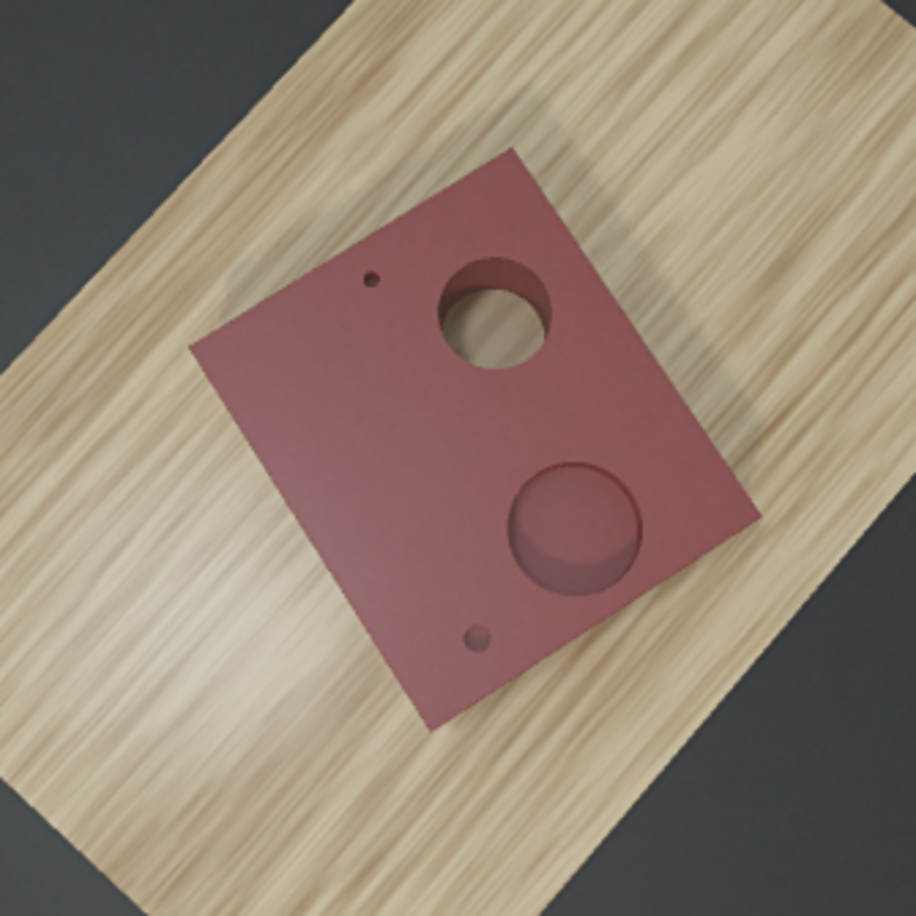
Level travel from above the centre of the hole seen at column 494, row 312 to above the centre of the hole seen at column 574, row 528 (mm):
80
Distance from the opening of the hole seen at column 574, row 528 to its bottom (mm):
11
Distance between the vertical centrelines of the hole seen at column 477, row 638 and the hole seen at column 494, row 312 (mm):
112
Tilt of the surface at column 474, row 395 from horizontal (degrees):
0
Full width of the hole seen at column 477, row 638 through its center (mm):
9
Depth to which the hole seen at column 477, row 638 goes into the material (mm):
4
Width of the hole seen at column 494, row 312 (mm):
40
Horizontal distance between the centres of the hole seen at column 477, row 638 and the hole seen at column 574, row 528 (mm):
50
